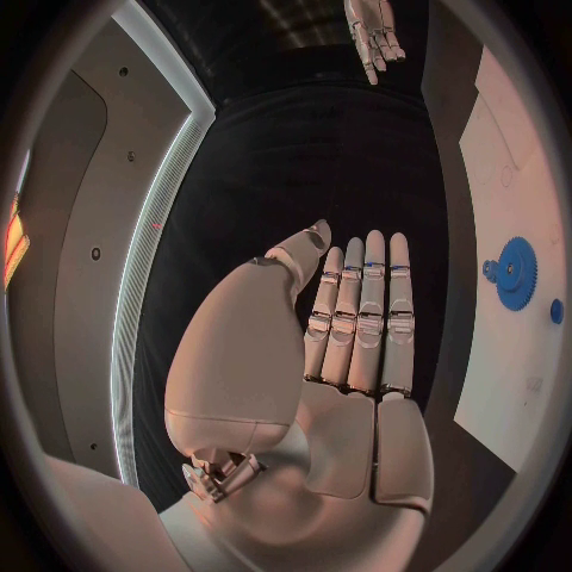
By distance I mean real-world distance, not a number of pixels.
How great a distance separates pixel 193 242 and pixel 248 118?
0.805 metres

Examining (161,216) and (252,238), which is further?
(161,216)

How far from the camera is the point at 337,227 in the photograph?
0.545 m

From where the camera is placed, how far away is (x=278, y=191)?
0.677 m

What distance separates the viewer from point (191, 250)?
2.814 feet

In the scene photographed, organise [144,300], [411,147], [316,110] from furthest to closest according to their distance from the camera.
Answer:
1. [144,300]
2. [316,110]
3. [411,147]

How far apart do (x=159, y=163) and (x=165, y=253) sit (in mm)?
617

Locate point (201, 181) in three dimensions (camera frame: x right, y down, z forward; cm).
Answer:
(-61.3, -59.9, 96.4)

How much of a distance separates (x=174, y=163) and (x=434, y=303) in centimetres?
180.3

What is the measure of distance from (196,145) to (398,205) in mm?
1623

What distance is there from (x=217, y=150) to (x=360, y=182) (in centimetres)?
103.0

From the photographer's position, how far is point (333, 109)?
2.128 ft

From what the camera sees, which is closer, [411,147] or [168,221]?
[411,147]

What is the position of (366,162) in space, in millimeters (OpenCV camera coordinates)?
(313, -403, 539)

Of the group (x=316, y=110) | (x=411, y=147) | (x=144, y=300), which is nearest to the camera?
(x=411, y=147)

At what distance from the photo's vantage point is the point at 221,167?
2.947 ft

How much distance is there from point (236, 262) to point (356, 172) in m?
0.593

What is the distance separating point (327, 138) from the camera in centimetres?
62.8

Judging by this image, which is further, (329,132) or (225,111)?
(225,111)

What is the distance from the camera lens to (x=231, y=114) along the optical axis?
1.022 meters

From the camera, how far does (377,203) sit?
1.643 ft

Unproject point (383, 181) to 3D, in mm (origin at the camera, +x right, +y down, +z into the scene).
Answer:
(354, -318, 503)

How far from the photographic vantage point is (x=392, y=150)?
503mm
